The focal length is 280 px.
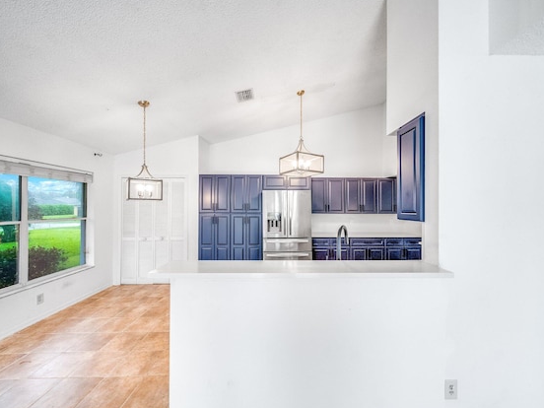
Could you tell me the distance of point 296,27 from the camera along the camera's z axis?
7.93 feet

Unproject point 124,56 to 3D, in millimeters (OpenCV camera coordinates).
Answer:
(-1205, -1210, 2307)

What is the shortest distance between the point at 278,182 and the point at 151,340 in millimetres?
2934

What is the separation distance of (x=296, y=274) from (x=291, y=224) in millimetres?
2975

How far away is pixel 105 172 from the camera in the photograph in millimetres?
4843

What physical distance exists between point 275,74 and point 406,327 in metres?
2.82

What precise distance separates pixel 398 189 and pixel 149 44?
7.43 ft

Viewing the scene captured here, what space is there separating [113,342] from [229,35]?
3.14 meters

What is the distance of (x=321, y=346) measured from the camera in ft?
5.13

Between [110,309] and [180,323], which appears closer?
[180,323]

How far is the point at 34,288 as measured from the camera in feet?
11.4

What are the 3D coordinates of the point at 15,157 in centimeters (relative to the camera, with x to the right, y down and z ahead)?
(-285, -52, 317)

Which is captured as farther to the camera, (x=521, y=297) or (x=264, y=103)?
(x=264, y=103)

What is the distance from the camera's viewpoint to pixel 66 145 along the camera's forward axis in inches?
156

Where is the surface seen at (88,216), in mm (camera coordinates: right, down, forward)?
(-2949, 197, 4547)

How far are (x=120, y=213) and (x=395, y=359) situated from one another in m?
4.92

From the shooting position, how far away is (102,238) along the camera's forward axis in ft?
15.6

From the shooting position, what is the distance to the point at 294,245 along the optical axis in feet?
14.7

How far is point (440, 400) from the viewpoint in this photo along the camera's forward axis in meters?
1.54

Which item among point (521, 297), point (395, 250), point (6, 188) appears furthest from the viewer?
point (395, 250)

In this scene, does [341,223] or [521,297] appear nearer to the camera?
[521,297]

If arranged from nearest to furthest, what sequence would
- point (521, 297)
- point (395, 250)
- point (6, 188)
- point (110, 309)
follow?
point (521, 297) < point (6, 188) < point (110, 309) < point (395, 250)

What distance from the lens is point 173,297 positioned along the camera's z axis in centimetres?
156
